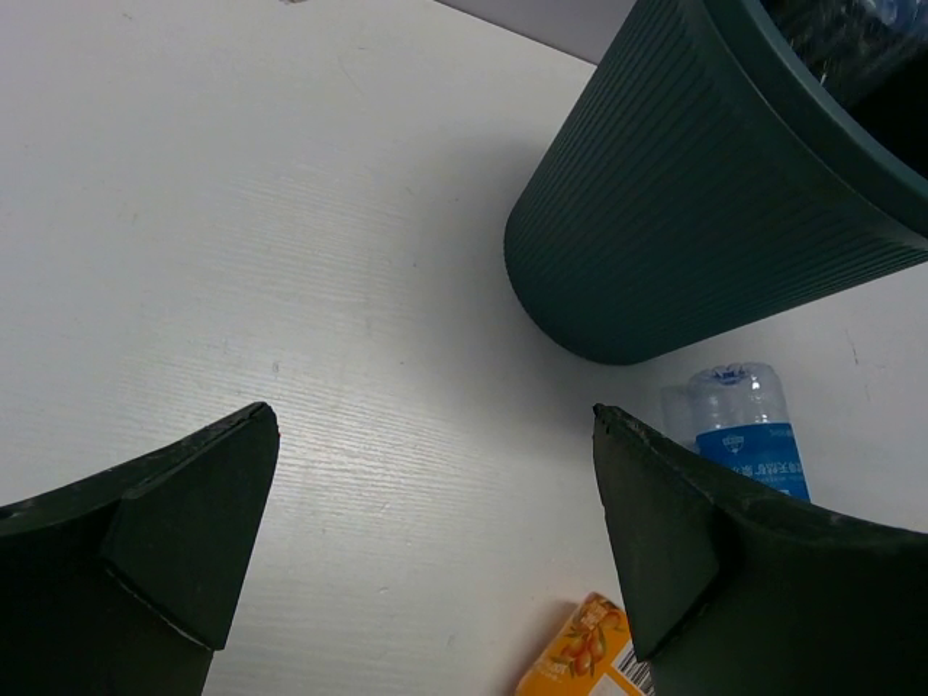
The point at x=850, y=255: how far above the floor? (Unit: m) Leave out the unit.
0.204
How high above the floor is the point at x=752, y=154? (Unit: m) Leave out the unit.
0.214
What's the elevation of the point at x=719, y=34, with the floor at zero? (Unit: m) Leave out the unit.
0.234
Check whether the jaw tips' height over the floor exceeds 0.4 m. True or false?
false
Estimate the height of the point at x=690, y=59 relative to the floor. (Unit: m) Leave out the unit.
0.215
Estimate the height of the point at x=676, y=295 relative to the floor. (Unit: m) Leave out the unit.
0.122
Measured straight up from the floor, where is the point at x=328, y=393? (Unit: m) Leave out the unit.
0.000
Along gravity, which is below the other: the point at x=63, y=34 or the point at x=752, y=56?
point at x=63, y=34
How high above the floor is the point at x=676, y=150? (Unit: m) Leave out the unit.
0.186
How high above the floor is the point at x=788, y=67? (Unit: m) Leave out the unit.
0.244
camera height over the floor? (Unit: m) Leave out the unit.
0.342
